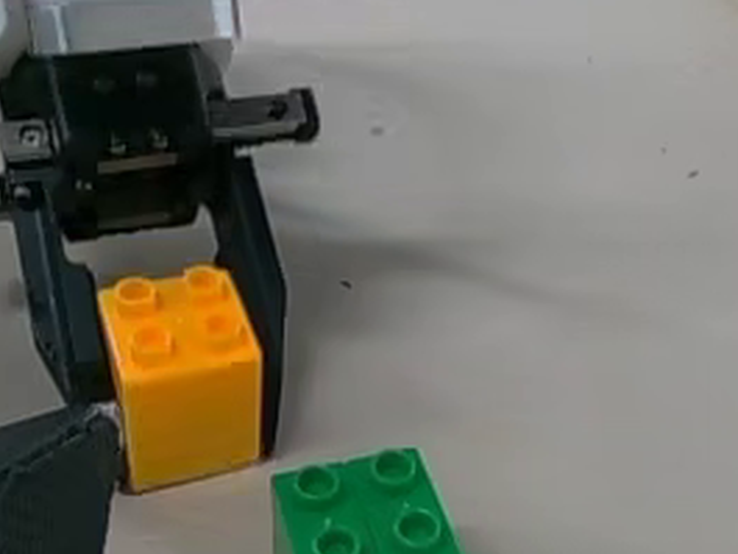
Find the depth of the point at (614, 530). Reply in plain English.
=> I'd say 244 millimetres.
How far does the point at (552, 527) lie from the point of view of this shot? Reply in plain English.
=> Roughly 245 millimetres from the viewpoint.
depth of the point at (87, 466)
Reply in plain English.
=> I'd estimate 94 millimetres.
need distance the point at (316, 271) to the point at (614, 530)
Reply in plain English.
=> Somewhere around 115 millimetres.
